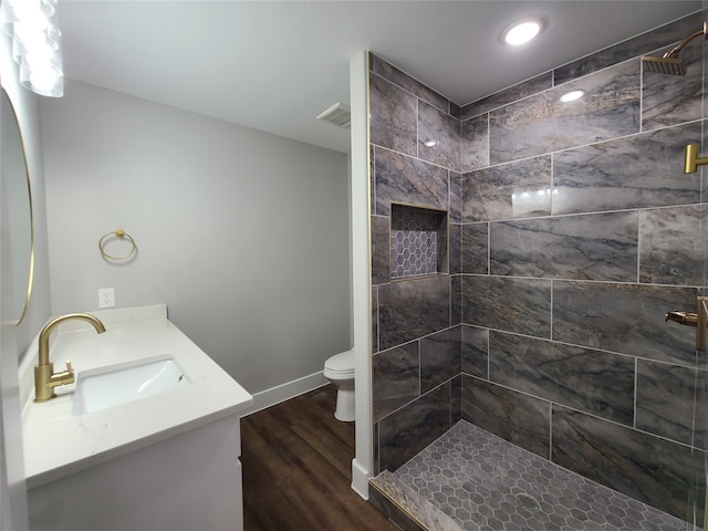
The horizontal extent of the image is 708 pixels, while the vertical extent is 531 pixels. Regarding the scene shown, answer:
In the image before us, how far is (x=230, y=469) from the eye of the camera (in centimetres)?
94

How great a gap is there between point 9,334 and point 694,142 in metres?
2.33

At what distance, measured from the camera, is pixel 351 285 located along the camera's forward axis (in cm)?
305

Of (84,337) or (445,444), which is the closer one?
(84,337)

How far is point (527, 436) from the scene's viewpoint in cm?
178

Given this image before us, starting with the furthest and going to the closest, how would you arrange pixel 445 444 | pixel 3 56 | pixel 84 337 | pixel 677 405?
1. pixel 445 444
2. pixel 84 337
3. pixel 677 405
4. pixel 3 56

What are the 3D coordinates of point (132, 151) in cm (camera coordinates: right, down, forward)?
(-141, -73, 181)

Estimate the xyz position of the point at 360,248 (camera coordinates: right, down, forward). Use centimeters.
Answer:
(3, -9, 153)

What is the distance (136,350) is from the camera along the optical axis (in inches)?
54.9

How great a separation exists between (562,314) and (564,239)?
1.41 feet

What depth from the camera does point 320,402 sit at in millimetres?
2498

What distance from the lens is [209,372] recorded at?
111 centimetres

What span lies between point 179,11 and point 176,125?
94 cm

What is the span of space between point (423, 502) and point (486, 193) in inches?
71.4

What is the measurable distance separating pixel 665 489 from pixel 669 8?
218 cm

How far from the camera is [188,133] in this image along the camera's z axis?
2.02m

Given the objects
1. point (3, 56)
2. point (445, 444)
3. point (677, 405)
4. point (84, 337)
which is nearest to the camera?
point (3, 56)

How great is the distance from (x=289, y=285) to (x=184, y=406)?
1.71m

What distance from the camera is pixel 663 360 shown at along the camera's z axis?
4.45 ft

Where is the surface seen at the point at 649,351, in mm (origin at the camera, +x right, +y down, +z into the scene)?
(1447, 419, 1393)

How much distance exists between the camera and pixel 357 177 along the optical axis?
151cm

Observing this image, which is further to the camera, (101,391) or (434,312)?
(434,312)

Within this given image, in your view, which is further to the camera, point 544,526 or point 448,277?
point 448,277
